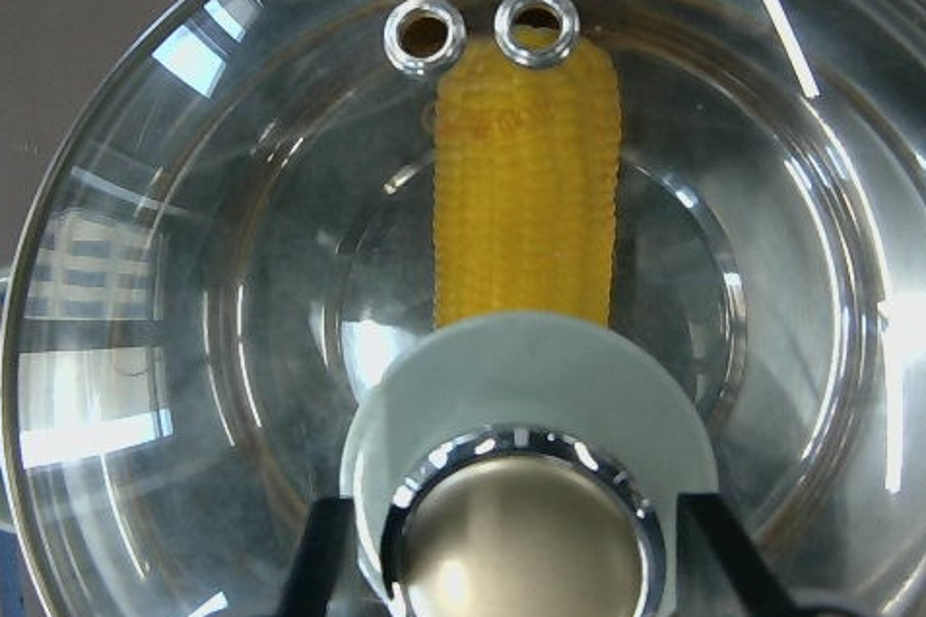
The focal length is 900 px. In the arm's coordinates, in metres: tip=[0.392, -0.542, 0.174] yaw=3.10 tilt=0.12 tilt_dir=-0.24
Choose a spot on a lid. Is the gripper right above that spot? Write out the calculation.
Lid: pixel (837, 237)
Where the gripper would land: (515, 540)
Gap right in the picture ≈ 0.086 m
Gap up in the picture ≈ 0.043 m
Picture right, in the arm's axes = (cos(yaw), sin(yaw)) = (cos(3.10), sin(3.10)) = (-0.999, 0.042)
Picture up, in the arm's axes = (-sin(yaw), cos(yaw)) = (-0.042, -0.999)
Move = gap right * picture right + gap up * picture up = 0.086 * (-0.999, 0.042) + 0.043 * (-0.042, -0.999) = (-0.088, -0.039) m
Target = tip + move = (0.392, -0.542) + (-0.088, -0.039) = (0.304, -0.581) m
Distance to move = sqrt((-0.088)^2 + (-0.039)^2) = 0.096 m
Lined up (within 0.02 m)? 0.096 >= 0.02, so no
